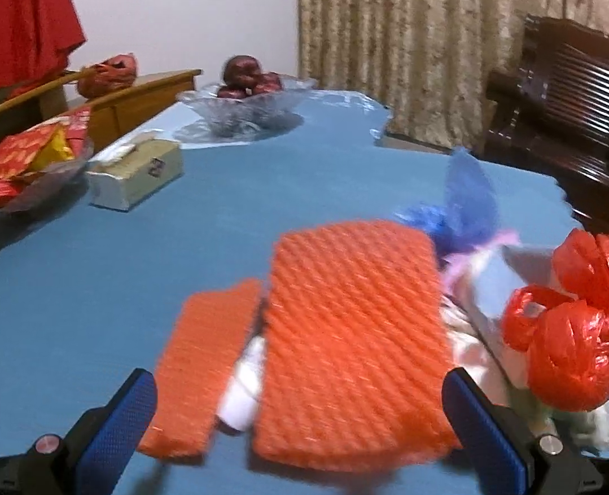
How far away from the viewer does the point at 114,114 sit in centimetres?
107.0

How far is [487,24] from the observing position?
1495 millimetres

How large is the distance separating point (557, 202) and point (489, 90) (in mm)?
911

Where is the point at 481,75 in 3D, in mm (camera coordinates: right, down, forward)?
(1046, -1045, 1695)

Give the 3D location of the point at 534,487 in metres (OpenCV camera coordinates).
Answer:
(0.052, 0.052, 0.051)

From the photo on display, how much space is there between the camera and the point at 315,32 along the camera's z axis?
2168 millimetres

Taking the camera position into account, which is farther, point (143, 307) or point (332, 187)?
point (332, 187)

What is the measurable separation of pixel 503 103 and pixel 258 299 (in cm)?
131.7

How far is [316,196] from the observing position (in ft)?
1.316

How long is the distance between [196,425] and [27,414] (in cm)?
15.6

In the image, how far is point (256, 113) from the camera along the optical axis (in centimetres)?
57.9

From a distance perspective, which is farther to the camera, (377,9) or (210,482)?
(377,9)

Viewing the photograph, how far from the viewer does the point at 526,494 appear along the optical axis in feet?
0.165

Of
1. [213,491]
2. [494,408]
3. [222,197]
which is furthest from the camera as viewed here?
[222,197]

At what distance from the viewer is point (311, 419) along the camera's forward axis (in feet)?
0.450

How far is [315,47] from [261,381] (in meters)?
2.576

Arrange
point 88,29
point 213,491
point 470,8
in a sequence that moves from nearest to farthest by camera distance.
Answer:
1. point 213,491
2. point 88,29
3. point 470,8

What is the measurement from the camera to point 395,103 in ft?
6.925

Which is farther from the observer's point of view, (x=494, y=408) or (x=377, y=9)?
(x=377, y=9)

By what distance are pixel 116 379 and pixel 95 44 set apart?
63.23 inches

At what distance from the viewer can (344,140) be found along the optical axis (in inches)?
22.67

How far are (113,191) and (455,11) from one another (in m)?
2.118

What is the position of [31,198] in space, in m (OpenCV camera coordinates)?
(-0.380, -0.079, 0.373)
